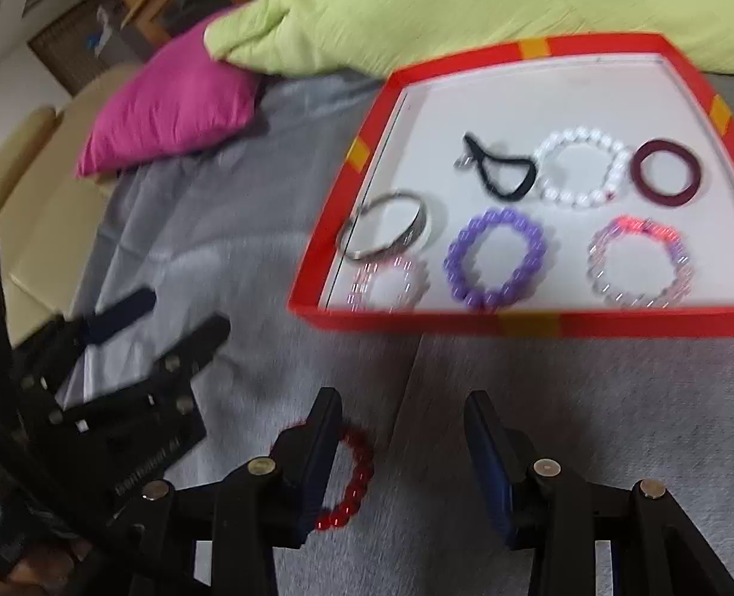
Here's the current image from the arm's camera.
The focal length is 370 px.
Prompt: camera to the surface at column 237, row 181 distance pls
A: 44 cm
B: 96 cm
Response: A

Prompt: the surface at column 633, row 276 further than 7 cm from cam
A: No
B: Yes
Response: B

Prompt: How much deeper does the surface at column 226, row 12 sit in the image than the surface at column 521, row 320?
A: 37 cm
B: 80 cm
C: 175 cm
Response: A

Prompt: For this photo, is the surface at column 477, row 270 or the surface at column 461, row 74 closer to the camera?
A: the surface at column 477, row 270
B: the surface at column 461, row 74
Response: A

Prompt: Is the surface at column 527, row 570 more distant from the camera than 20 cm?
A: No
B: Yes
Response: A

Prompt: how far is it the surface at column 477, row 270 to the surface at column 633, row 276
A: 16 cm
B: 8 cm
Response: B

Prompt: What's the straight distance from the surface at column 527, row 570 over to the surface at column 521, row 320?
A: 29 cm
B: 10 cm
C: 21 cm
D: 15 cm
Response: B

